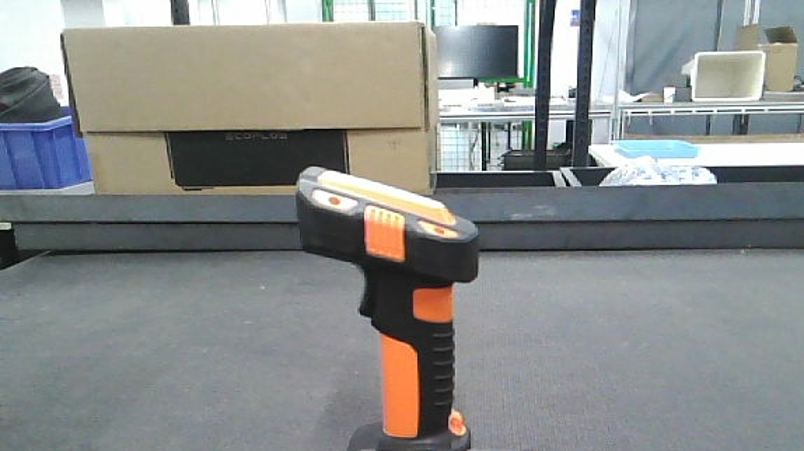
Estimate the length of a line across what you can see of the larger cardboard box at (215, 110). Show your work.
Physical size ≈ 49.4 cm
Opposite edges: (77, 113), (437, 107)
Size in pixels = √((437 − 77)² + (113 − 107)²) = 360 px
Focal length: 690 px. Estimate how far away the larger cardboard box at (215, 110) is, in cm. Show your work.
Depth = focal length × physical size / size in pixels = 690 × 49.4 / 360 = 94.7 cm
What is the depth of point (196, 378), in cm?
57.6
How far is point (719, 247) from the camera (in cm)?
94.1
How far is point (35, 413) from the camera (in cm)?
52.2
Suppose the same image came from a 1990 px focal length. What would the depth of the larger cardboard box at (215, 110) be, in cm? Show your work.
Depth = focal length × physical size / size in pixels = 1990 × 49.4 / 360 = 273.1 cm
